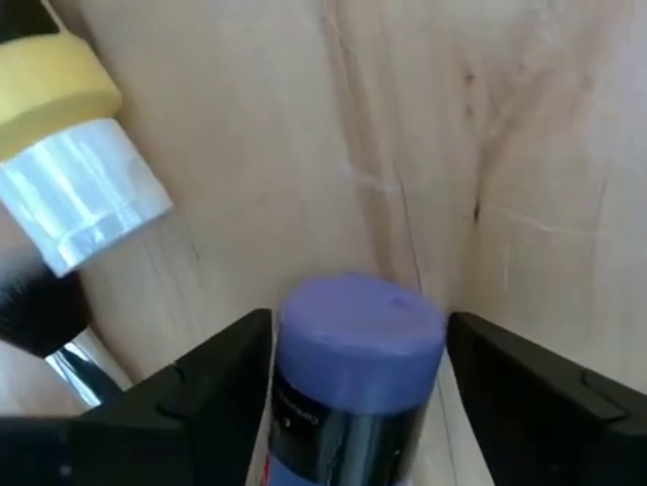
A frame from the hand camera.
Operator: If the purple paint bottle located at (x=358, y=353) and the cap located at (x=79, y=191) swapped places, which way would the cap located at (x=79, y=191) have to move across the image, left or right? Format: JSON
Robot: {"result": "right"}
Operator: Which of the cap located at (x=79, y=191) or the purple paint bottle located at (x=358, y=353) would a wiper moving upward from the image's bottom border reach sooner? Format: JSON
Robot: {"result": "the purple paint bottle"}
